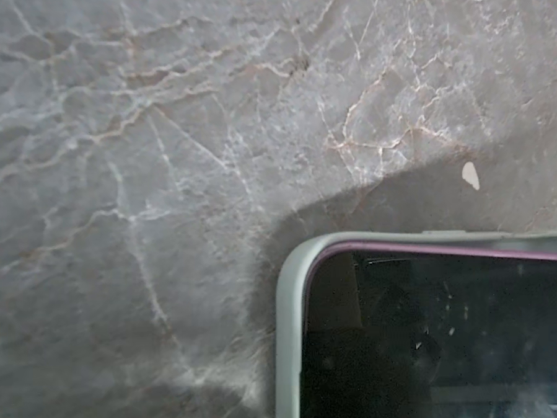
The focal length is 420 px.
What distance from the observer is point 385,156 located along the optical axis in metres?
0.132

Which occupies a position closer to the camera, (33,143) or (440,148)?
(33,143)

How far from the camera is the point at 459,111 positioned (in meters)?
0.152

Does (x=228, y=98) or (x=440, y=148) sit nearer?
(x=228, y=98)

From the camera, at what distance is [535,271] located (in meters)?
0.097

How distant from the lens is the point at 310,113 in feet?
0.389

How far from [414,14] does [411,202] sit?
62 mm

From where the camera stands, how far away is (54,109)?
0.091m

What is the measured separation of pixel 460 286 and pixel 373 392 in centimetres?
3.3

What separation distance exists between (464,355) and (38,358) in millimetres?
92

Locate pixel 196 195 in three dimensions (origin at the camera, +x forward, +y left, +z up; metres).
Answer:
(0.102, 0.018, 0.003)

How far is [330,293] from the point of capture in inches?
3.98

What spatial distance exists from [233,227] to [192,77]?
0.034 m

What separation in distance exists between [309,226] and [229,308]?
0.097 ft

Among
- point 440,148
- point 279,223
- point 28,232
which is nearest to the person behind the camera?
point 28,232

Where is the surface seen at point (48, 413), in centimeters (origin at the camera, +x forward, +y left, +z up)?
(8.8, 4.1, -3.6)

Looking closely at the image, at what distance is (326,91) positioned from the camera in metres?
0.121

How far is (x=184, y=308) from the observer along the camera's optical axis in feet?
0.328

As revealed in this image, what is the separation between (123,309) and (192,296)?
1.4 centimetres

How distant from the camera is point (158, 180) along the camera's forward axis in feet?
0.323

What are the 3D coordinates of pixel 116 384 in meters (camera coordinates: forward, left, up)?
(0.093, 0.032, -0.034)

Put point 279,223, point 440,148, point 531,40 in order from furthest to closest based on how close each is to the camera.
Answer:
point 531,40, point 440,148, point 279,223

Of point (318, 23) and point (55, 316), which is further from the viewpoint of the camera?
point (318, 23)
